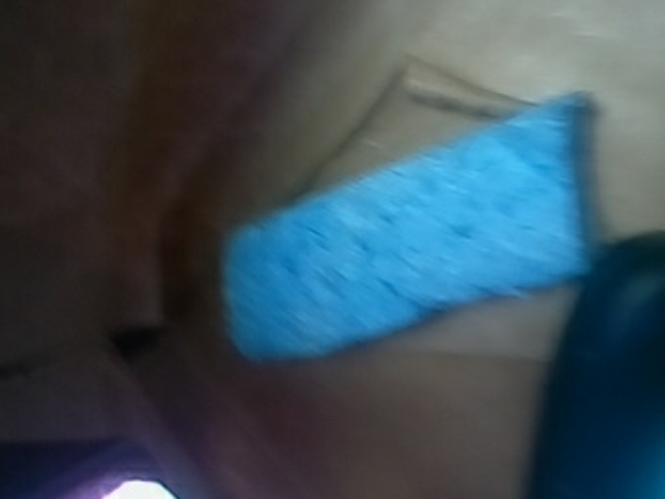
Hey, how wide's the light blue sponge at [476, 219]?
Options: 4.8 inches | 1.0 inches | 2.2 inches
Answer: 1.0 inches
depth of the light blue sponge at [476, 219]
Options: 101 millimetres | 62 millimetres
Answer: 101 millimetres
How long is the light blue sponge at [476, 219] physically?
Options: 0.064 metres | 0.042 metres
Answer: 0.064 metres
